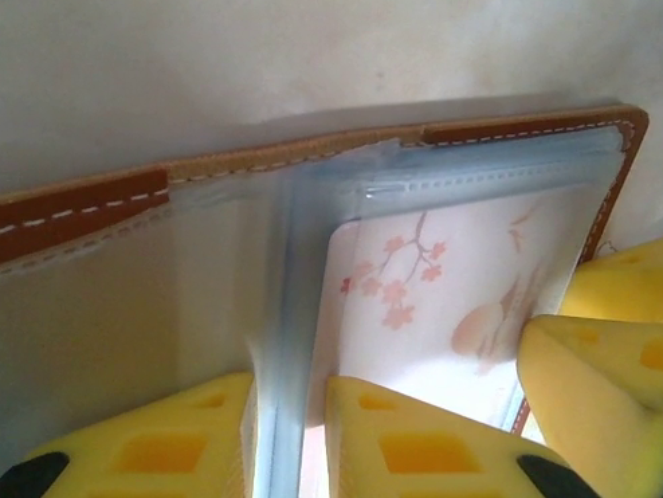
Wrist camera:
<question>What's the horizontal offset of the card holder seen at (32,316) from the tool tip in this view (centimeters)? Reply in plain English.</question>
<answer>Measured left/right from the fingertips, the card holder seen at (32,316) sits 3 cm to the left.</answer>
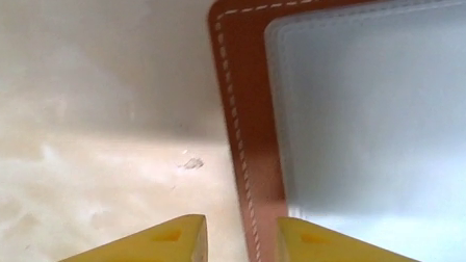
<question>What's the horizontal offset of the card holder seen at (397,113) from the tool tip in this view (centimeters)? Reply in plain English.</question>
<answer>Measured left/right from the fingertips, the card holder seen at (397,113) sits 4 cm to the right.</answer>
